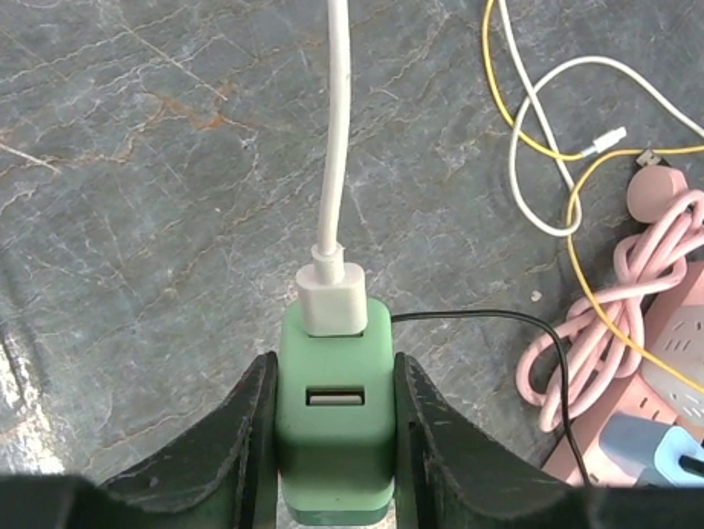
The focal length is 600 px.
point (516, 389) depth (from camera) (cm): 36.3
far object point (448, 248) vs point (367, 419): point (448, 248)
measured depth of point (130, 421) (cm): 28.7
estimated depth of point (474, 6) (cm): 36.5
which farther point (478, 223) vs point (249, 425): point (478, 223)
straight-line distance point (249, 425) to point (448, 248) (cm): 26.7
